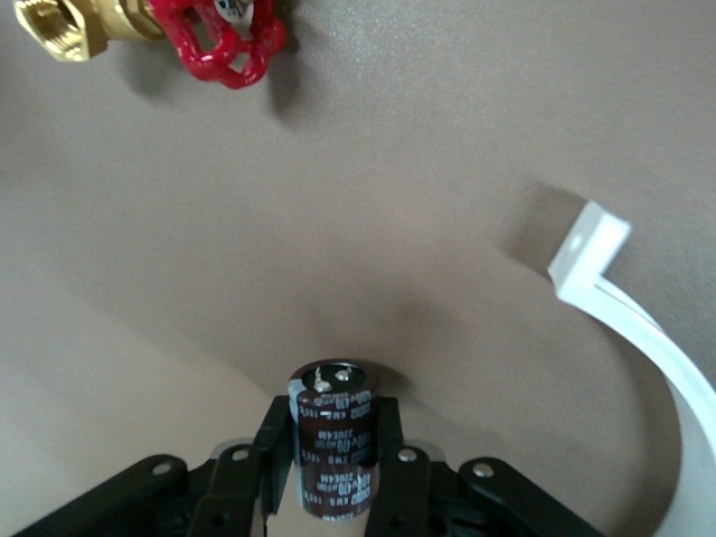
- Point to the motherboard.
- I don't see any motherboard in this image.
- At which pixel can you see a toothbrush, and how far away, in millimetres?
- I don't see any toothbrush in this image.
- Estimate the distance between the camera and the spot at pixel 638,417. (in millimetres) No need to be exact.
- 145 mm
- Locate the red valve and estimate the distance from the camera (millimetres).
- 224,39, 113 mm
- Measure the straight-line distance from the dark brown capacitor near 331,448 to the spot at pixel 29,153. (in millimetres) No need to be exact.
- 174 mm
